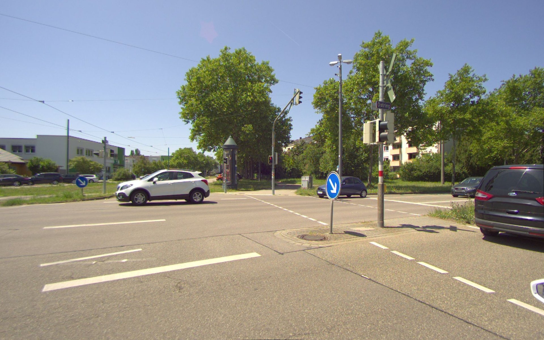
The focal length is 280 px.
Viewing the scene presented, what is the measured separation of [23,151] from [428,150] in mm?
85629

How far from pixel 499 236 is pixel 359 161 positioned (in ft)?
133

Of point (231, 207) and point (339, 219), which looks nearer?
point (339, 219)

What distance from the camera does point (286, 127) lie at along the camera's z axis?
36594mm

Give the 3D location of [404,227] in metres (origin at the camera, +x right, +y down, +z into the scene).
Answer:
(3.31, 1.34, 7.10)

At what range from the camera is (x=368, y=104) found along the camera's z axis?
749 centimetres

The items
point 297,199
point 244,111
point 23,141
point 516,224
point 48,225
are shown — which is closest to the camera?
point 516,224

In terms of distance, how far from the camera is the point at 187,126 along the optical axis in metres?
36.6

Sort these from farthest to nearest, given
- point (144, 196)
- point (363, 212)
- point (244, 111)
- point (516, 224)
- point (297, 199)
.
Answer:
point (244, 111) → point (297, 199) → point (144, 196) → point (363, 212) → point (516, 224)

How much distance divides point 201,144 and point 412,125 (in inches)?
1062

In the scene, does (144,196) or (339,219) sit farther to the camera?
(144,196)

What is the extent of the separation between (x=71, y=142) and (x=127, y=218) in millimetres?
68312

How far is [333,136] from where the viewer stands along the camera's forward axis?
2647 cm

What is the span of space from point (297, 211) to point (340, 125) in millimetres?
18873

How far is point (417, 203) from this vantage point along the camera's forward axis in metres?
12.2

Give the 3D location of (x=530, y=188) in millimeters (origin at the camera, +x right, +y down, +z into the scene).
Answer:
(4490, 273, 4876)

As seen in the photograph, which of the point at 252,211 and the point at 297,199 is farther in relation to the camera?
the point at 297,199

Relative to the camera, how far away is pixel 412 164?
50.5 metres

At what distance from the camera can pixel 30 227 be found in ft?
22.3

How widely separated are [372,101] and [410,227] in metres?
3.29

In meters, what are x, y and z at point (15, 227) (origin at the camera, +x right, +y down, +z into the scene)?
(-6.35, 1.32, 6.86)

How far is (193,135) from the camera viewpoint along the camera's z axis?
3809cm

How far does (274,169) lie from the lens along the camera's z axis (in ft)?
209
